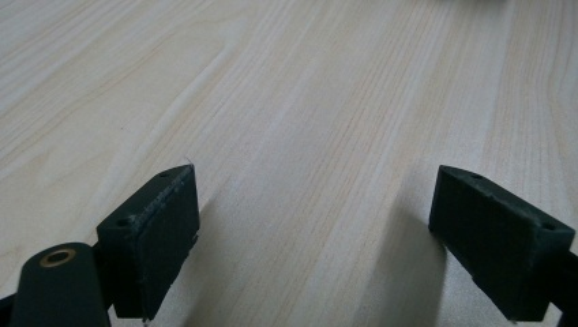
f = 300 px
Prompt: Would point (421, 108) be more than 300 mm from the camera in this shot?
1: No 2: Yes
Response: 1

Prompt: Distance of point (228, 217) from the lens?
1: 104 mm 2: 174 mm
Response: 1

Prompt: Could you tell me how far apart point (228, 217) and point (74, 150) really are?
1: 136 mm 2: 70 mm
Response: 2

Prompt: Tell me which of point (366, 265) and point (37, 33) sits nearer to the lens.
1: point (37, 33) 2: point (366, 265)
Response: 2

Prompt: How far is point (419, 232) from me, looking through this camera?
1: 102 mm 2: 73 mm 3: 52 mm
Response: 1

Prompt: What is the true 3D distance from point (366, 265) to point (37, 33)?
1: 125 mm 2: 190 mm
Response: 2

